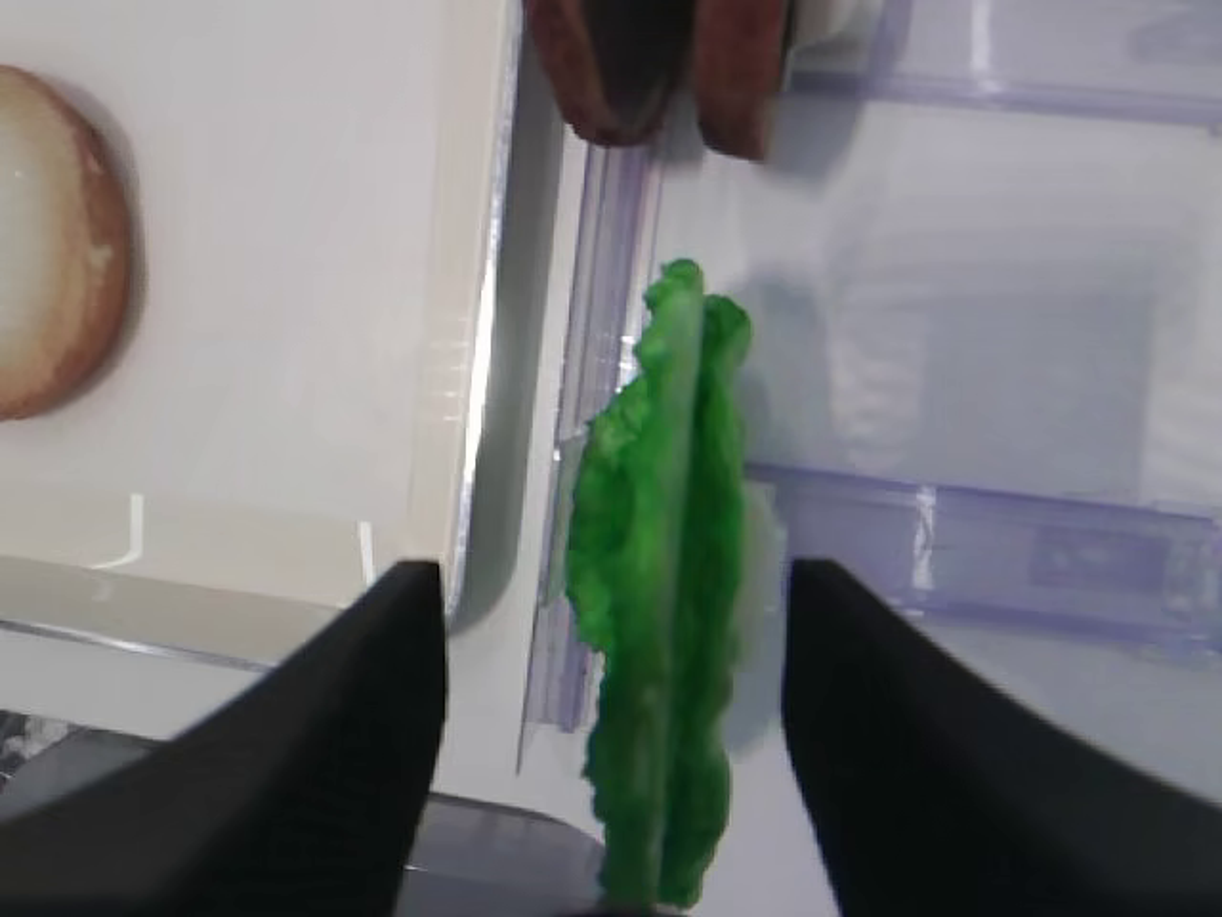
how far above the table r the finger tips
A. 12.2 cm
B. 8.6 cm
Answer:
A.
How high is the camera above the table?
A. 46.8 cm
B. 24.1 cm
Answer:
B.
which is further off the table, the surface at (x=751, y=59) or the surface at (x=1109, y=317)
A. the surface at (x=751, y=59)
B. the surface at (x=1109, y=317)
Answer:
A.
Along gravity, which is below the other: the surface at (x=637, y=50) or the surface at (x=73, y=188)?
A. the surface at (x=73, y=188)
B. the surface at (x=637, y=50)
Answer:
A.
